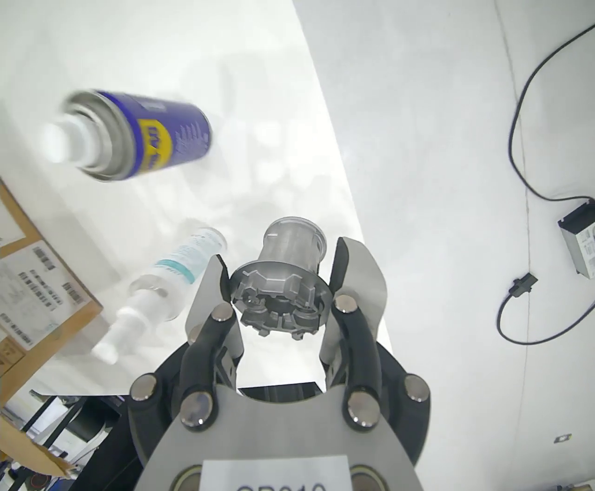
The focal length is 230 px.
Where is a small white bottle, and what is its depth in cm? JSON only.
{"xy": [158, 299], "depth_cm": 14.9}
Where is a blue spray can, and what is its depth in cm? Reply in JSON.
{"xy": [112, 135], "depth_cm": 10.0}
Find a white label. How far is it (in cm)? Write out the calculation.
Location: (313, 473)
Edges: (201, 473), (349, 473)
Span in pixels = 349 − 201 = 148 px
True span ≈ 3.2 cm
Depth = focal length × true span / span in pixels = 230 × 3.2 / 148 = 5.0 cm
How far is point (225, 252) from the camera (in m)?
0.236
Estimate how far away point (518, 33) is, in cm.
48.5
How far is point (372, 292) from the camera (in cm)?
9.3
